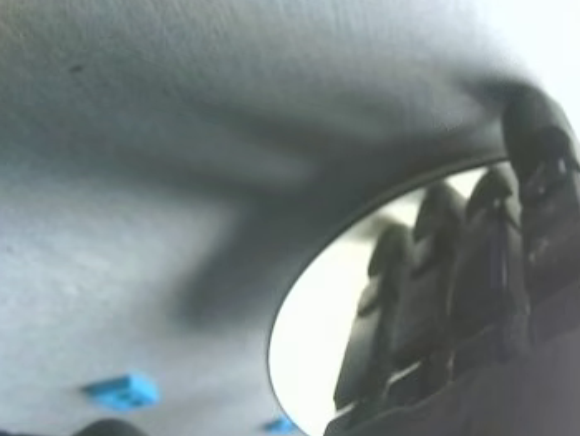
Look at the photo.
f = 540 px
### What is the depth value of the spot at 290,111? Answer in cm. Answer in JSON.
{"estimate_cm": 13.7}

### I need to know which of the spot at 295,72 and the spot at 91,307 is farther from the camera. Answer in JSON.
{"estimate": "spot at 91,307"}

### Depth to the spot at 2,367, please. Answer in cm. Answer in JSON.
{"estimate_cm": 24.5}

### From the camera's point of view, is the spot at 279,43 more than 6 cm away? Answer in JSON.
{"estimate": true}

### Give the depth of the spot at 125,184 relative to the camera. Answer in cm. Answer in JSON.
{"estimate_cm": 15.2}

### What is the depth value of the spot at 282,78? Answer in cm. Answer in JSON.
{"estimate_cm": 12.8}

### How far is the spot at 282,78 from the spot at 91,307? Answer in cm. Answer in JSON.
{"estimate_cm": 12.6}

